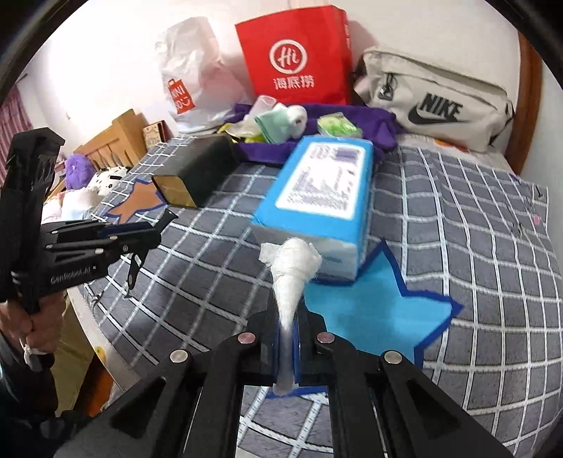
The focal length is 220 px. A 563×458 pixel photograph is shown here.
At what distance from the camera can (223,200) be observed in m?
0.288

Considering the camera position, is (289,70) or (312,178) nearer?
(312,178)

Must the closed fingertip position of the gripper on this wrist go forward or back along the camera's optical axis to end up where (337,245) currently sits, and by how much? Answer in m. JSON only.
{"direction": "forward", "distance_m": 0.025}

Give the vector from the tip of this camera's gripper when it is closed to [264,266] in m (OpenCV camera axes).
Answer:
(-0.022, -0.011, 0.080)

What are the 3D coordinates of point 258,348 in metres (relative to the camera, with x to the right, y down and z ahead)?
(-0.011, 0.042, 0.075)

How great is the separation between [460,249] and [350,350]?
18.5cm

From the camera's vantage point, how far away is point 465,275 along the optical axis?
6.05 inches

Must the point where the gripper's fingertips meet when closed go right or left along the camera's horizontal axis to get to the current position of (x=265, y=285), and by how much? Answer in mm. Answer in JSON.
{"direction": "left", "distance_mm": 20}

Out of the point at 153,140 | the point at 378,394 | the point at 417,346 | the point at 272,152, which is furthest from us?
the point at 153,140

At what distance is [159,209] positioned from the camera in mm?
312

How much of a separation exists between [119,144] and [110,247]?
3.839 feet

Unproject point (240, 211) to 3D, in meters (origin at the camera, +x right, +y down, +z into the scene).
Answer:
(-0.058, -0.035, 0.266)

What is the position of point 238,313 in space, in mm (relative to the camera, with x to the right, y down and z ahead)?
(-42, 65, 182)

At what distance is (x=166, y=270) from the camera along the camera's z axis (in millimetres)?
226

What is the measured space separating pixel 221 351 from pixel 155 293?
189 mm

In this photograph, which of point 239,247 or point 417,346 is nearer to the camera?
point 417,346

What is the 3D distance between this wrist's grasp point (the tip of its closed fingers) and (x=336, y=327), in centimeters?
5.8

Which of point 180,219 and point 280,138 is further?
point 280,138

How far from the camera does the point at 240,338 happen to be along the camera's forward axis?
7.8 centimetres

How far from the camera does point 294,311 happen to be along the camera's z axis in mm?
103

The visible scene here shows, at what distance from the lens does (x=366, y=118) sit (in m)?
0.361

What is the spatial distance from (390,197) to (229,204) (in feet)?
0.682

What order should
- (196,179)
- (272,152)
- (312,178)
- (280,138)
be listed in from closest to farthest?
1. (312,178)
2. (196,179)
3. (272,152)
4. (280,138)

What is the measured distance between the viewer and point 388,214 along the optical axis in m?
0.225

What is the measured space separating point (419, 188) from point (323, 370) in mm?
256

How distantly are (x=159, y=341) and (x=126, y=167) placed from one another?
1.291 meters

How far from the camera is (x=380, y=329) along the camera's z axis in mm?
148
